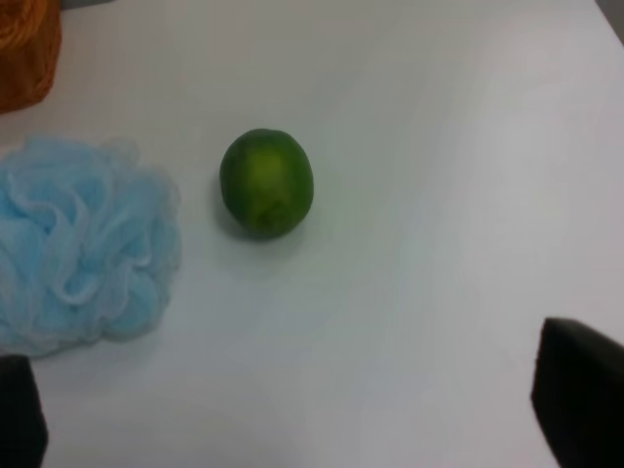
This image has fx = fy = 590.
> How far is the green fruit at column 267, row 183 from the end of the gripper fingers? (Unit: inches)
Around 7.4in.
